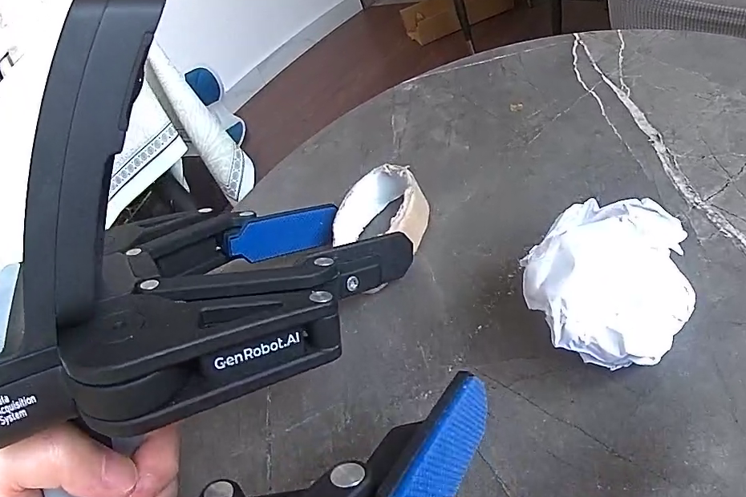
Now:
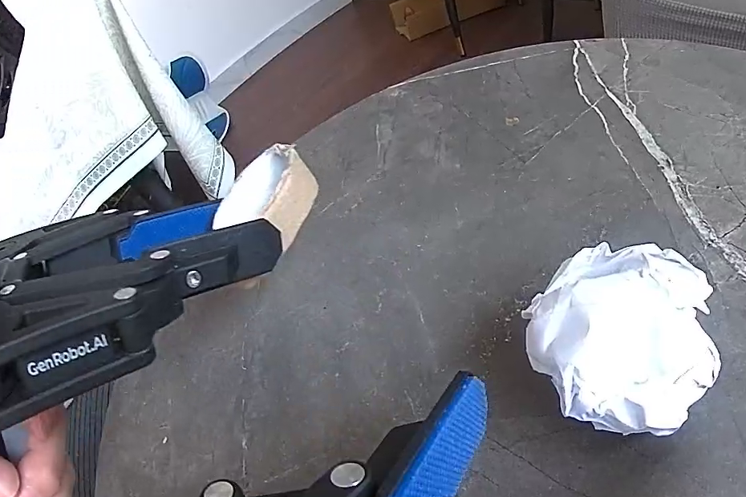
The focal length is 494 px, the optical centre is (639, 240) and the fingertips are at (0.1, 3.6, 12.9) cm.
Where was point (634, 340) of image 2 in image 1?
[615, 276]
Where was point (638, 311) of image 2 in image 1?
[619, 251]
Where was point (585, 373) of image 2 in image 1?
[570, 303]
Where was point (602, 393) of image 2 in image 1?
[586, 322]
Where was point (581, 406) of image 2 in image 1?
[569, 335]
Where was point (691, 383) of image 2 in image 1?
[669, 317]
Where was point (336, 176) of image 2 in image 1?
[356, 161]
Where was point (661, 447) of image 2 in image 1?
[645, 381]
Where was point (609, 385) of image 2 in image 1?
[593, 317]
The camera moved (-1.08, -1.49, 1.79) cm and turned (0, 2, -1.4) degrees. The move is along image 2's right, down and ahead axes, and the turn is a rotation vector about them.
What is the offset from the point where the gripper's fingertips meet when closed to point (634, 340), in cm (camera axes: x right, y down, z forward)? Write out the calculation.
Match in image 1: (615, 276)
Lens distortion: small
Corrected for the turn = (615, 276) rotated by (0, -2, 1.4) degrees = (597, 275)
Disparity in y = 275 - 340 = -65 px
Pixels from centre = 275 - 240 = 35 px
Depth = (focal length * move down - pixels from centre * move ahead) / disparity = (494 * (-1.49) - 35 * 1.79) / (-65) = (-736.06 - 62.65) / (-65) = -798.71 / (-65) = 12.3 cm
Right of the camera = (x - centre x) * depth / focal length = (634 - 639) * 12.3 / 494 = -0.1 cm
Down from the camera = (y - centre y) * depth / focal length = (340 - 240) * 12.3 / 494 = 2.5 cm
Offset = (right, down, depth) - fingertips = (-0.1, 2.5, 12.3) - (0.1, 3.6, 12.9) = (-0.2, -1.1, -0.6) cm
If I closed now, would that point be between the fingertips? maybe
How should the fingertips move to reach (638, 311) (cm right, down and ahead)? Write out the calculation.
Match in image 1: (619, 251)
Lens distortion: small
Corrected for the turn = (619, 251) rotated by (0, -2, 1.4) degrees = (601, 250)
Disparity in y = 250 - 311 = -61 px
Pixels from centre = 250 - 240 = 10 px
Depth = (focal length * move down - pixels from centre * move ahead) / disparity = (494 * (-1.49) - 10 * 1.79) / (-61) = (-736.06 - 17.9) / (-61) = -753.96 / (-61) = 12.4 cm
Right of the camera = (x - centre x) * depth / focal length = (638 - 639) * 12.4 / 494 = 0.0 cm
Down from the camera = (y - centre y) * depth / focal length = (311 - 240) * 12.4 / 494 = 1.8 cm
Offset = (right, down, depth) - fingertips = (0.0, 1.8, 12.4) - (0.1, 3.6, 12.9) = (-0.1, -1.8, -0.5) cm
If I closed now, would that point be between the fingertips? no
